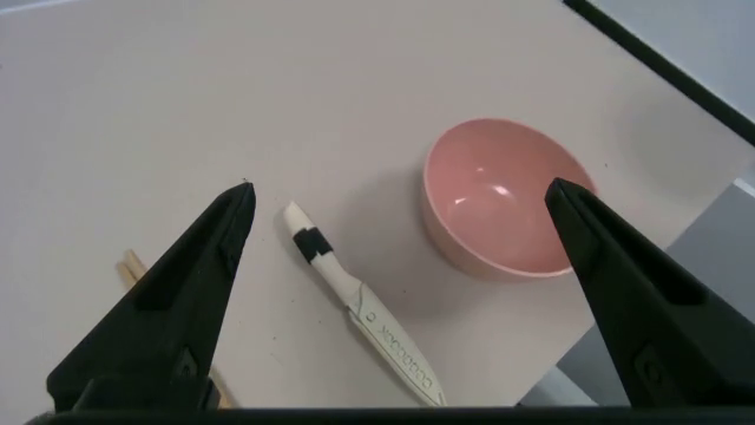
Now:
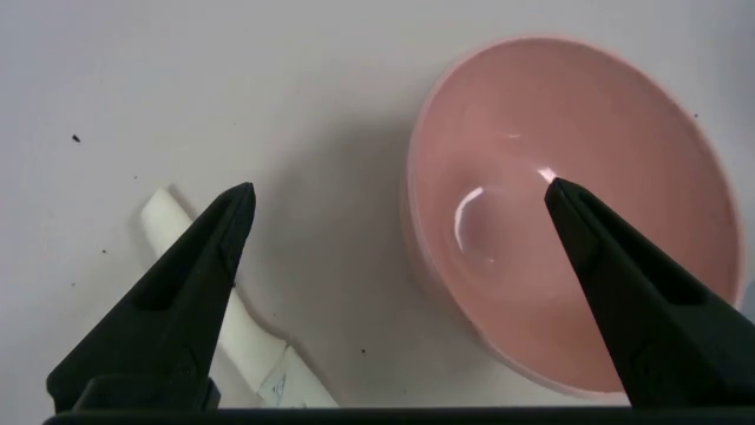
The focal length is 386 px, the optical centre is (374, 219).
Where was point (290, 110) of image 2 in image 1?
[353, 164]
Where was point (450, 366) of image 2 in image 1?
[454, 299]
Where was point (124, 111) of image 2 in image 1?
[264, 166]
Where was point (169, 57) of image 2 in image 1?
[285, 138]
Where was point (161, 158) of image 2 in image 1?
[285, 189]
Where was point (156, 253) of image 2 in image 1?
[287, 234]
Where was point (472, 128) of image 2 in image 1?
[456, 166]
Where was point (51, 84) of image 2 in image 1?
[226, 153]
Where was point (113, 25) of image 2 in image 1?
[256, 123]
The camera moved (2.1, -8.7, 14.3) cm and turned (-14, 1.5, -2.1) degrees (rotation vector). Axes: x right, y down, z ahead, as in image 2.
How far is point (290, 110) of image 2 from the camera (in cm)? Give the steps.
In image 1: (353, 164)
Lens distortion: small
With the camera's turn undone = (353, 164) rotated by (14, -1.5, 2.1) degrees = (345, 61)
Parallax in x = 345 - 290 = 55 px
Pixels from centre = 345 - 374 = -29 px
Depth = (focal length * move right - pixels from centre * move ahead) / parallax = (386 * 2.1 - (-29) * 14.3) / 55 = (810.6 - (-414.7)) / 55 = 1225.3 / 55 = 22.3 cm
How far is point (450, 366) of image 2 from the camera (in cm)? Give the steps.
In image 1: (454, 299)
Lens distortion: small
With the camera's turn undone = (454, 299) rotated by (14, -1.5, 2.1) degrees = (441, 206)
Parallax in y = 206 - 366 = -160 px
Pixels from centre = 206 - 219 = -13 px
Depth = (focal length * move down - pixels from centre * move ahead) / parallax = (386 * (-8.7) - (-13) * 14.3) / (-160) = (-3358.2 - (-185.9)) / (-160) = -3172.3 / (-160) = 19.8 cm
